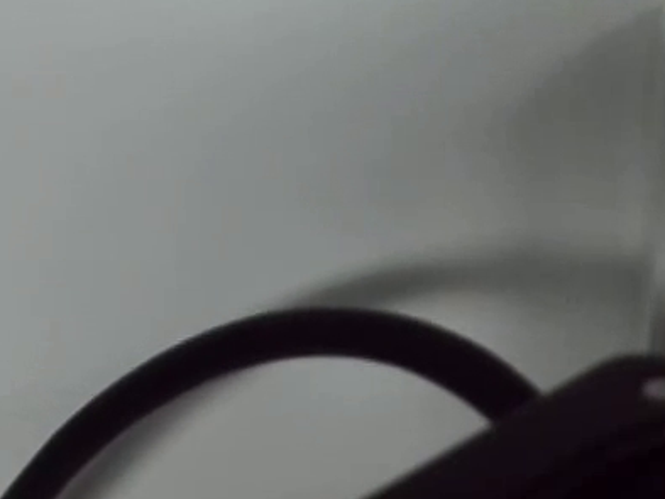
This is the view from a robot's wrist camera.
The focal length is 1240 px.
### If I'm looking through this camera, how far away is the spot at pixel 119,24?
[A] 31.1 cm
[B] 14.5 cm
[C] 21.3 cm
[C] 21.3 cm

### What's the distance from my viewpoint to the spot at pixel 376,303?
[A] 22.1 cm
[B] 13.4 cm
[C] 8.1 cm
[D] 4.9 cm
[A] 22.1 cm

### Find the depth of the spot at pixel 305,235.
[A] 21.9 cm
[B] 42.1 cm
[A] 21.9 cm

### Estimate depth: the spot at pixel 12,313.
[A] 11.6 cm
[B] 23.5 cm
[B] 23.5 cm

